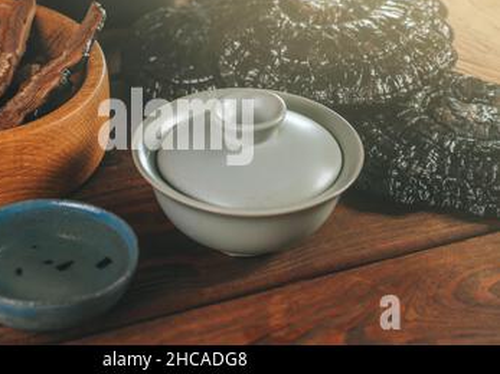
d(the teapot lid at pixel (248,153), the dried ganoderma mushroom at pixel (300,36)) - 114 millimeters.
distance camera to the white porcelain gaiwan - 571 millimeters.
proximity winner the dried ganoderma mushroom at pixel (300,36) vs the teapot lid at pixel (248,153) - The teapot lid.
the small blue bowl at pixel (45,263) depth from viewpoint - 578 millimeters.
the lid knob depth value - 580 millimeters.
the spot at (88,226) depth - 590 millimeters.
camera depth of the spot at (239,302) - 578 millimeters.
